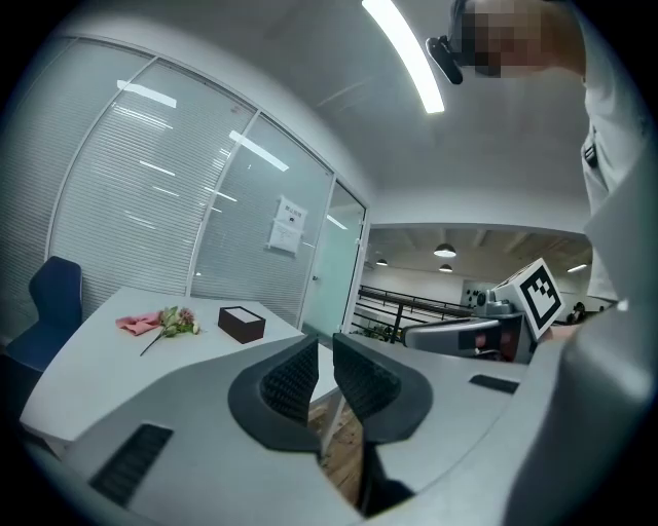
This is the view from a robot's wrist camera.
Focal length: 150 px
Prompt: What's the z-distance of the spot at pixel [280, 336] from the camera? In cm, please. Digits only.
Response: 73.8

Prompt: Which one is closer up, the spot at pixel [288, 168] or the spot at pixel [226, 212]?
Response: spot at pixel [226, 212]

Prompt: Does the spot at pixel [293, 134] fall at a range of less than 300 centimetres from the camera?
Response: yep

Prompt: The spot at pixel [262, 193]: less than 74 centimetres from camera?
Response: nope

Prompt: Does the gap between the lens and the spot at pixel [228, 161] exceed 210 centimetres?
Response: nope

